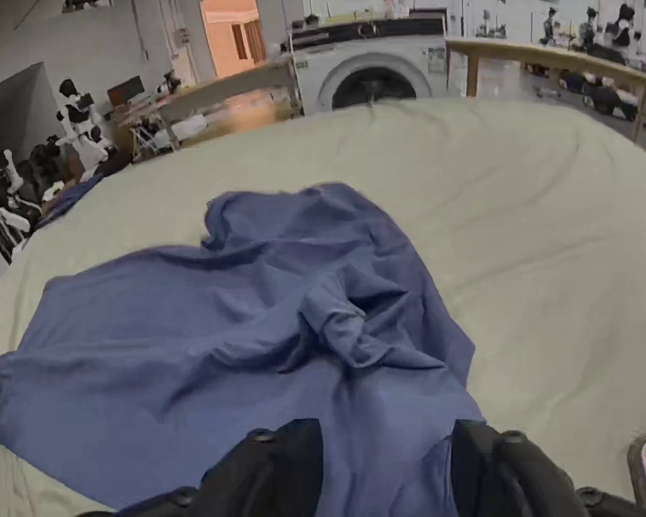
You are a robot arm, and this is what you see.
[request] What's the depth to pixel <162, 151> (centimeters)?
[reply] 361.6
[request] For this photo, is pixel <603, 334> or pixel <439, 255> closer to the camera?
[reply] pixel <603, 334>
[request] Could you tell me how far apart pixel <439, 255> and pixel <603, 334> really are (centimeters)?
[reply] 16.8
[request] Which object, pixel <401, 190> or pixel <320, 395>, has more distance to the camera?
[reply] pixel <401, 190>
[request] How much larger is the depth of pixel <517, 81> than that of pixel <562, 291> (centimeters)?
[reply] 341.9
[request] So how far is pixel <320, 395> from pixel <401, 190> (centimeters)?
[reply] 27.4
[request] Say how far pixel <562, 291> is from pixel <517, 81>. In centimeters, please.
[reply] 528.4
